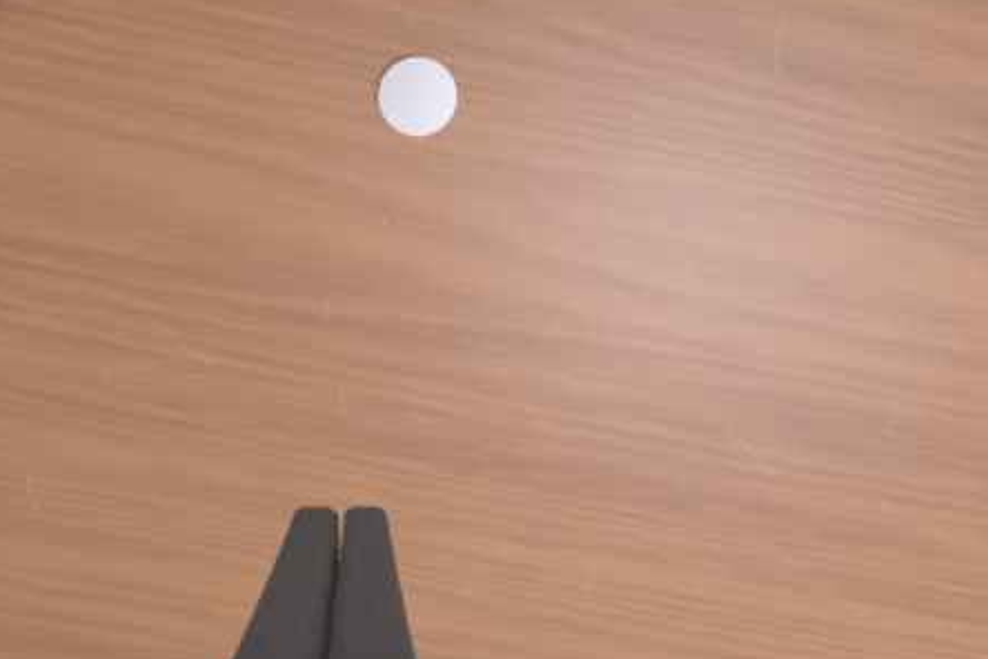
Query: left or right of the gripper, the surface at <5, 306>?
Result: Left.
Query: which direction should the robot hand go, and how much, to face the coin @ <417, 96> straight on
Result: 1.0 cm to the right, then 0.5 cm up.
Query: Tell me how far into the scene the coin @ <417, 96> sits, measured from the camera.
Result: 26.4 cm.
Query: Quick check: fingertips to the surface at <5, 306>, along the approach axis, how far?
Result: 15.3 cm.
